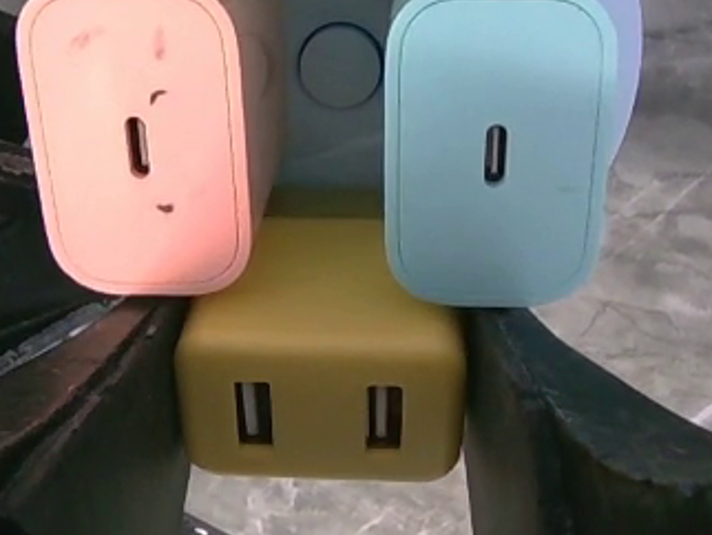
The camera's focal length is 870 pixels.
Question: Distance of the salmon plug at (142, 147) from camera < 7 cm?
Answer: no

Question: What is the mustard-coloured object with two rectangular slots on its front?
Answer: It is a USB charging plug with two ports.

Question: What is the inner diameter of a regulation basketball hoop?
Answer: A regulation basketball hoop has an inner diameter of about 46 centimetres, or 18 inches.

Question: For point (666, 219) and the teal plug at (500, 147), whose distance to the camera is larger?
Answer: point (666, 219)

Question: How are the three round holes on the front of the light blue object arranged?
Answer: The light blue object does not have three round holes; its front has a single narrow, elongated opening.

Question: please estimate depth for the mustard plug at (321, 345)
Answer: 11.5 cm

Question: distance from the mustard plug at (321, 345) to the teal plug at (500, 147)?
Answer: 3.5 cm

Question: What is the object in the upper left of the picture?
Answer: It is a salmon-pink charging plug with dark marks on its front.

